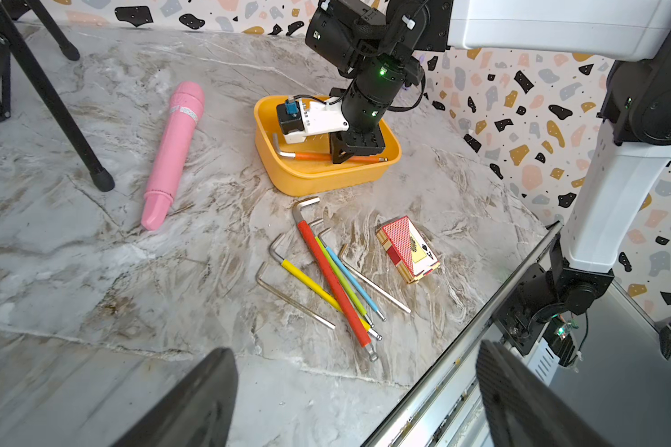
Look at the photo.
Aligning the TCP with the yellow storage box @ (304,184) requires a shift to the left.
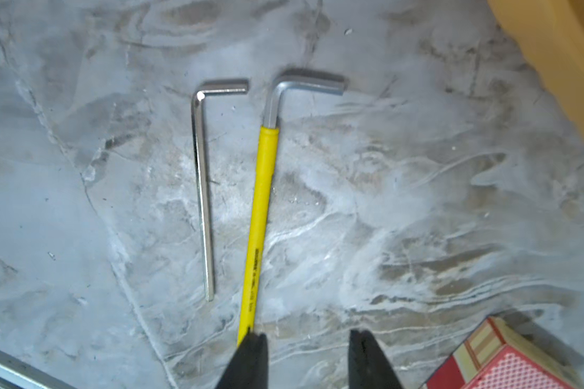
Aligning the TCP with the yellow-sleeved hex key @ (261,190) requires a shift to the left.
